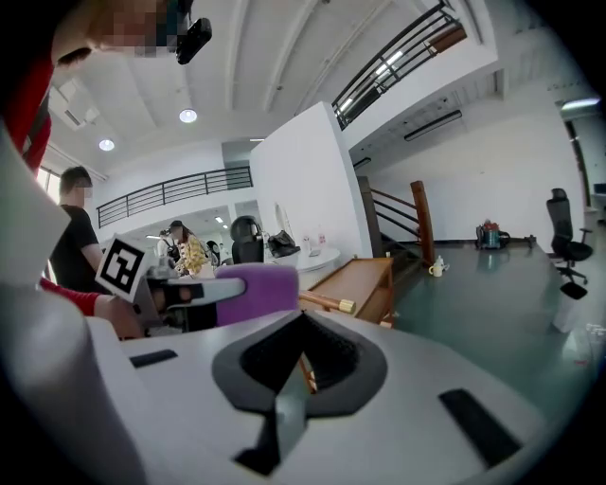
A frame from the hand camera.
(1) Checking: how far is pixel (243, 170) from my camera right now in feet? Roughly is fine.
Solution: About 15 feet
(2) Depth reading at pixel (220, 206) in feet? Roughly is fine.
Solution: About 13 feet
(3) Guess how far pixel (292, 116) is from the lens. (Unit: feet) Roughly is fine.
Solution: About 16 feet
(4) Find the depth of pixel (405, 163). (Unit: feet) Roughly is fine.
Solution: About 8 feet
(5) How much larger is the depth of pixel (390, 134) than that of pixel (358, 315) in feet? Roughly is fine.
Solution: About 6 feet
